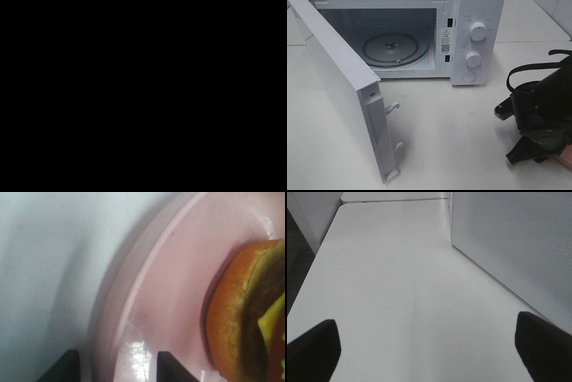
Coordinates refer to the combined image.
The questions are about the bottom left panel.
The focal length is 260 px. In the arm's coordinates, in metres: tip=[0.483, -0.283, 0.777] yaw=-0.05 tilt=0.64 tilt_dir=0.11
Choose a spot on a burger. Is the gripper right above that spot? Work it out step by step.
Burger: at (243, 327)
Where the gripper would land: (101, 358)
Offset right in the image ≈ 0.078 m
Offset up in the image ≈ 0.009 m
Image right, in the arm's axes = (cos(yaw), sin(yaw)) = (cos(-0.05), sin(-0.05)) = (0.999, -0.050)
Image up, in the arm's axes = (-sin(yaw), cos(yaw)) = (0.050, 0.999)
Move = offset right × image right + offset up × image up = 0.078 × (0.999, -0.050) + 0.009 × (0.050, 0.999) = (0.078, 0.005) m
Goal = tip + move = (0.483, -0.283) + (0.078, 0.005) = (0.561, -0.278) m
Distance to move = √(0.078² + 0.005²) = 0.078 m
Lined up (within 0.02 m)? 0.078 ≥ 0.02, so no
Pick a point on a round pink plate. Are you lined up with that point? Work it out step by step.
Round pink plate: at (170, 286)
Where the gripper would land: (101, 358)
Offset right in the image ≈ 0.047 m
Offset up in the image ≈ 0.031 m
Image right, in the arm's axes = (cos(yaw), sin(yaw)) = (cos(-0.05), sin(-0.05)) = (0.999, -0.050)
Image up, in the arm's axes = (-sin(yaw), cos(yaw)) = (0.050, 0.999)
Move = offset right × image right + offset up × image up = 0.047 × (0.999, -0.050) + 0.031 × (0.050, 0.999) = (0.049, 0.029) m
Goal = tip + move = (0.483, -0.283) + (0.049, 0.029) = (0.532, -0.254) m
Distance to move = √(0.049² + 0.029²) = 0.057 m
Lined up (within 0.02 m)? 0.057 ≥ 0.02, so no
